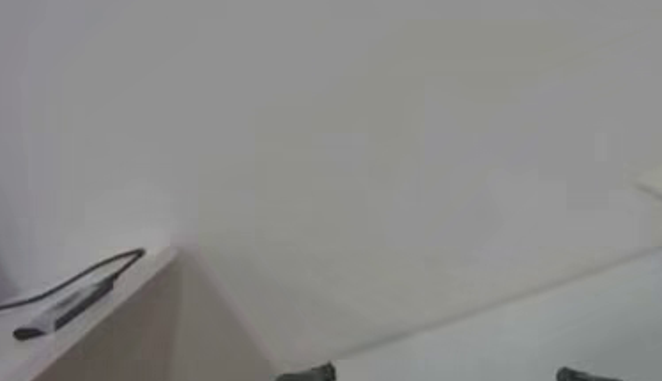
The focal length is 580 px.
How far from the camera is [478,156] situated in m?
0.637

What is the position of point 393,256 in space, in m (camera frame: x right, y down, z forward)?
(0.074, 0.076, 0.675)

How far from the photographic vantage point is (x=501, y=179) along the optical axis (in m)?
0.638

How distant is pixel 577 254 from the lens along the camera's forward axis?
64.2 centimetres

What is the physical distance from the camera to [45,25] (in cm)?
67.1

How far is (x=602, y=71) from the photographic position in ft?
1.960

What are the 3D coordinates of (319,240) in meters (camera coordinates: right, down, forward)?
(-0.011, 0.058, 0.683)

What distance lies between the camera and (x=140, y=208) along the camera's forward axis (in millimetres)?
703

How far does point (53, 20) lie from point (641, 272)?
680 millimetres

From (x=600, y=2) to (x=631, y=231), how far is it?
0.255 m

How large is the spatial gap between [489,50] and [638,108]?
17.6 centimetres

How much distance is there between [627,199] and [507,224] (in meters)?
0.140

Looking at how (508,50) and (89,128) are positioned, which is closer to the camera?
(508,50)

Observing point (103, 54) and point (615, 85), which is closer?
point (615, 85)

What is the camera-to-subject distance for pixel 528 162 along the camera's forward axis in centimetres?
62.9

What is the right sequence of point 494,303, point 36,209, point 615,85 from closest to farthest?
point 615,85, point 494,303, point 36,209

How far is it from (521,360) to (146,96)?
481 mm

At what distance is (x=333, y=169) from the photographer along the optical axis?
2.174ft

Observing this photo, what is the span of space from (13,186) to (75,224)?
75 millimetres

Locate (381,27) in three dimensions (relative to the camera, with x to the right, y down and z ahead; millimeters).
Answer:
(55, -170, 623)

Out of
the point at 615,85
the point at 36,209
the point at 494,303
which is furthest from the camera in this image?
the point at 36,209

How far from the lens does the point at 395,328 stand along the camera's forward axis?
0.695 metres
